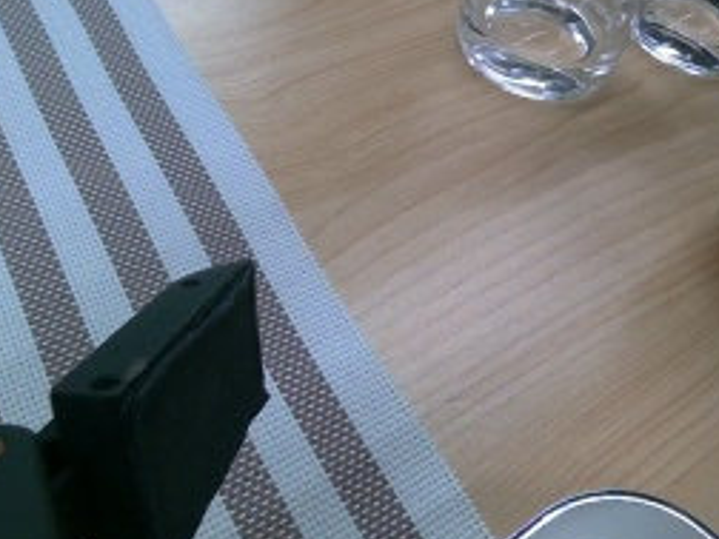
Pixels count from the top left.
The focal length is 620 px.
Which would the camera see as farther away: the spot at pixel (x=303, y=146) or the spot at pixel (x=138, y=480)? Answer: the spot at pixel (x=303, y=146)
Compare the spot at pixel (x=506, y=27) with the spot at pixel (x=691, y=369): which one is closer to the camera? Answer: the spot at pixel (x=691, y=369)
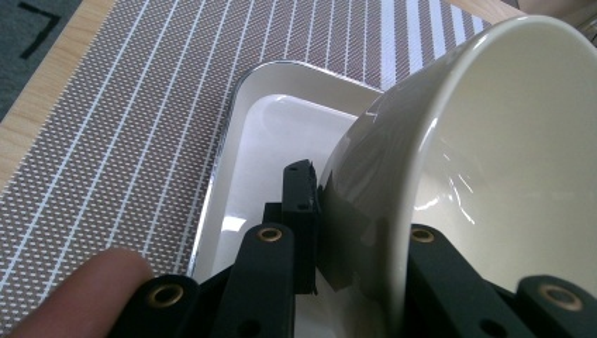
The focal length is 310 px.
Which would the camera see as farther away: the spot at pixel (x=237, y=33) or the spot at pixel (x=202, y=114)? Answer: the spot at pixel (x=237, y=33)
